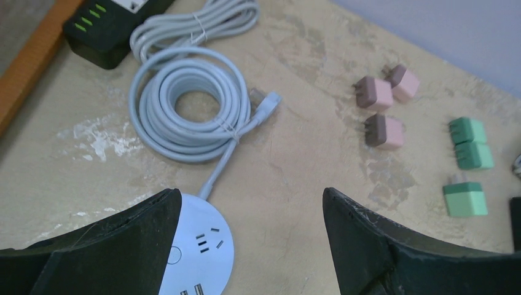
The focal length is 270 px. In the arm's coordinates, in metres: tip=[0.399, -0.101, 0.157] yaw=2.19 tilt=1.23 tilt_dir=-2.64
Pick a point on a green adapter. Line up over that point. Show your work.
Green adapter: pixel (466, 127)
Spot straight below the gripper: (217, 218)
Offset right in the image ≈ 0.384 m
Offset up in the image ≈ 0.156 m
Image right, in the arm's axes = (cos(yaw), sin(yaw)) = (cos(2.19), sin(2.19)) = (-0.580, 0.814)
Image up, in the arm's axes = (-sin(yaw), cos(yaw)) = (-0.814, -0.580)
Move = offset right * image right + offset up * image up = 0.384 * (-0.580, 0.814) + 0.156 * (-0.814, -0.580) = (-0.350, 0.222) m
Target = tip + move = (0.399, -0.101) + (-0.350, 0.222) = (0.049, 0.121) m
Length of the move = sqrt((-0.350)^2 + 0.222^2) = 0.414 m
Lined up before the move (within 0.02 m)? 0.414 >= 0.02, so no
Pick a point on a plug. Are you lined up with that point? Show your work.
Plug: pixel (100, 26)
Spot straight below the gripper: (217, 218)
Offset right in the image ≈ -0.133 m
Offset up in the image ≈ 0.181 m
Image right, in the arm's axes = (cos(yaw), sin(yaw)) = (cos(2.19), sin(2.19)) = (-0.580, 0.814)
Image up, in the arm's axes = (-sin(yaw), cos(yaw)) = (-0.814, -0.580)
Move = offset right * image right + offset up * image up = -0.133 * (-0.580, 0.814) + 0.181 * (-0.814, -0.580) = (-0.070, -0.213) m
Target = tip + move = (0.399, -0.101) + (-0.070, -0.213) = (0.329, -0.314) m
Length of the move = sqrt((-0.070)^2 + (-0.213)^2) = 0.224 m
Lined up (within 0.02 m)? 0.224 >= 0.02, so no
